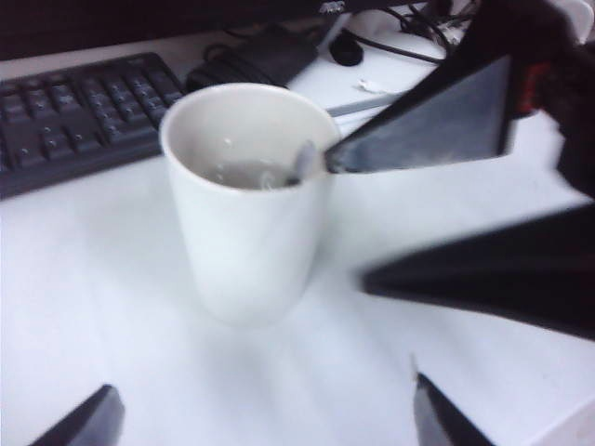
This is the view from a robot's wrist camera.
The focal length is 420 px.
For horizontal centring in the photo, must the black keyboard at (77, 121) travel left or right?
right
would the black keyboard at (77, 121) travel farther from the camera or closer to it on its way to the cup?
closer
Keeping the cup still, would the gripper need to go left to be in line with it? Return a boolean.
true
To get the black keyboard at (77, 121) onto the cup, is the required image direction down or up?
down
